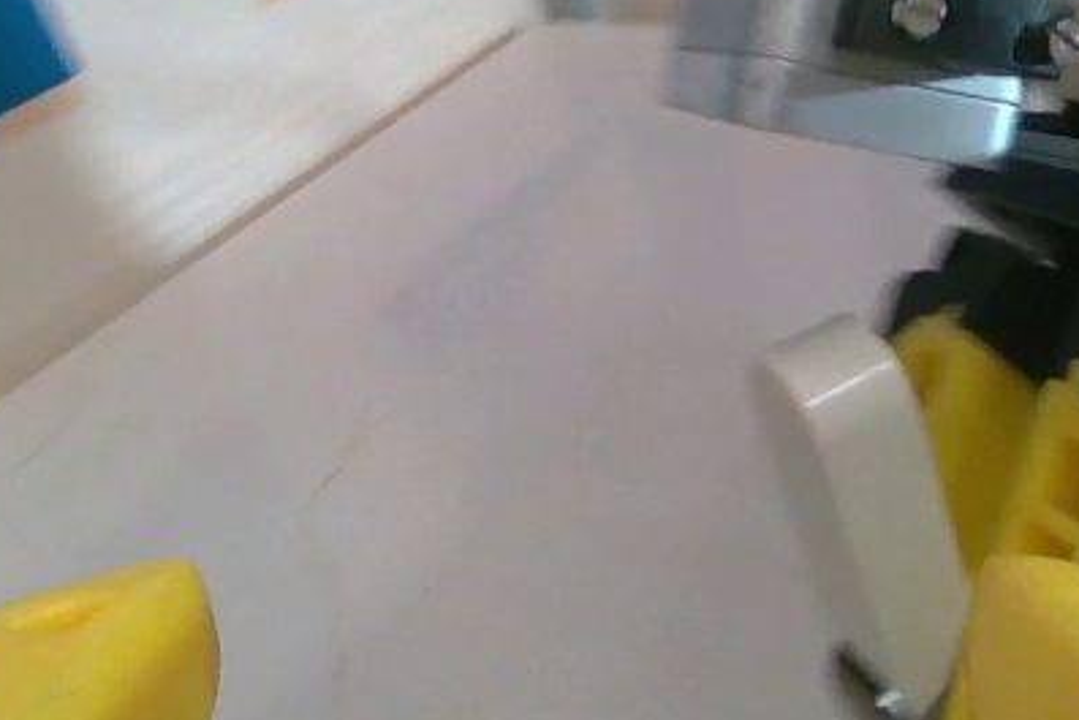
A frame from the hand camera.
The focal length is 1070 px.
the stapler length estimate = 5.8 cm
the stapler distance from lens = 14.5 cm
